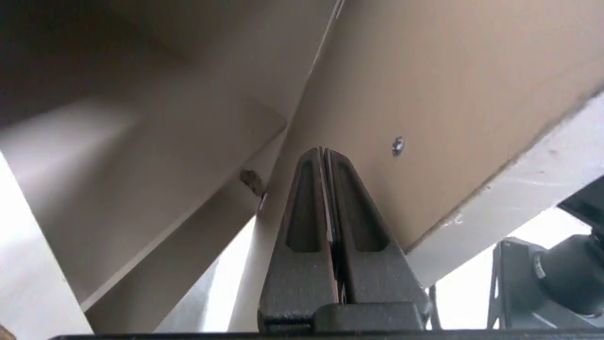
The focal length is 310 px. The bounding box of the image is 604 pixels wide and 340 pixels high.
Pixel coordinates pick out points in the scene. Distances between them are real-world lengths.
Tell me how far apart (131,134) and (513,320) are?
539 mm

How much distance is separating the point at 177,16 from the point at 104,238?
15.23 inches

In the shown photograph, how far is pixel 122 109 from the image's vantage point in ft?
1.387

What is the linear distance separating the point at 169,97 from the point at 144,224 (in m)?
0.228

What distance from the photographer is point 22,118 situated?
0.359 meters

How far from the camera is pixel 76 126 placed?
0.379 meters

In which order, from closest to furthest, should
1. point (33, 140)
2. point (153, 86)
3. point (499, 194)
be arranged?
point (499, 194)
point (33, 140)
point (153, 86)

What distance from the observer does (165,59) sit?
532 mm

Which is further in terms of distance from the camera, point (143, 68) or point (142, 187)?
point (143, 68)

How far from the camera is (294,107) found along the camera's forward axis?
53.0cm

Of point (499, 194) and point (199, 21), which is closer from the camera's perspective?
point (499, 194)

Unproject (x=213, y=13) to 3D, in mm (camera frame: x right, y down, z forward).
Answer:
(-140, -257, 489)

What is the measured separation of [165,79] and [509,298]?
0.591 metres

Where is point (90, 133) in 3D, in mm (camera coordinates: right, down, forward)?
(-262, -51, 379)

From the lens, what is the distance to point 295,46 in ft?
1.535

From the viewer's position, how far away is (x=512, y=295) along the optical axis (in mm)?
399

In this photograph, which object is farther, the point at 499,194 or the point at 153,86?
the point at 153,86

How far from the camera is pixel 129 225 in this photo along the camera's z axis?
0.322 metres

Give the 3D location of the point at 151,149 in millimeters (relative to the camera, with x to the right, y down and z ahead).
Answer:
(-194, -32, 396)

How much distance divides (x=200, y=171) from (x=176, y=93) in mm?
162

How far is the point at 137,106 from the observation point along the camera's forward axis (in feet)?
1.433

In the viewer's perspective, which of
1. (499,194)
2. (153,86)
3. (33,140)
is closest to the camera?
(499,194)

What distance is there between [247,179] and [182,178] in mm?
292
